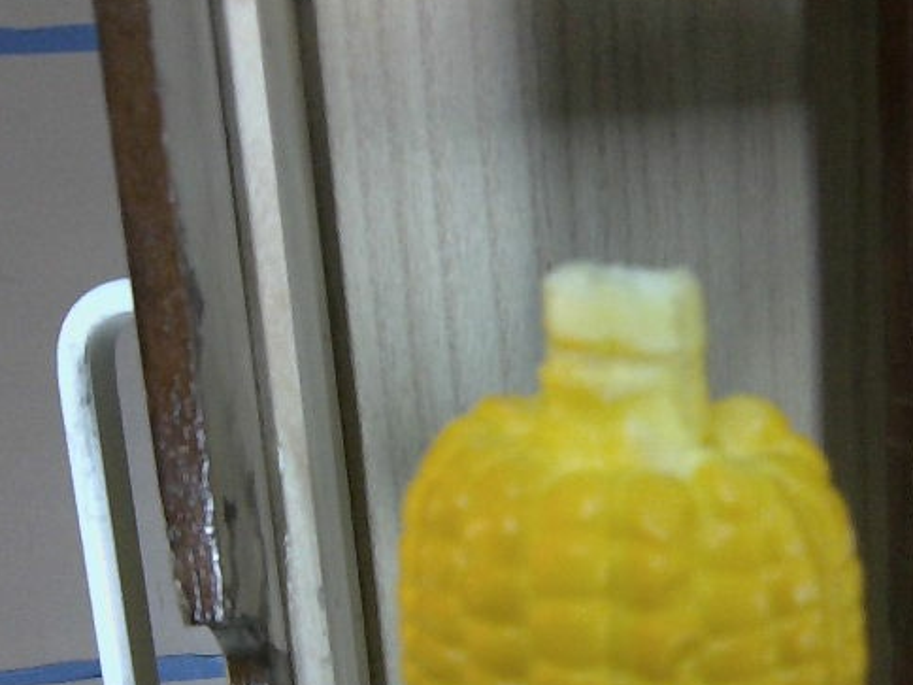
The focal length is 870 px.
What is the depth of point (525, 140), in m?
0.216
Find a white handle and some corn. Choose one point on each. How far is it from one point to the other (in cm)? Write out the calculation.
White handle: pixel (99, 316), depth ~ 18.9 cm
Corn: pixel (630, 584), depth ~ 9.8 cm
Gap across the image ~ 11.2 cm
Depth gap = 18.9 - 9.8 = 9.1 cm
Straight-line distance = sqrt(gap across the image**2 + depth gap**2) = sqrt(11.2**2 + 9.1**2) = 14.4 cm
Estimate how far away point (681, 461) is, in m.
0.106
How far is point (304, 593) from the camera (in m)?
0.188
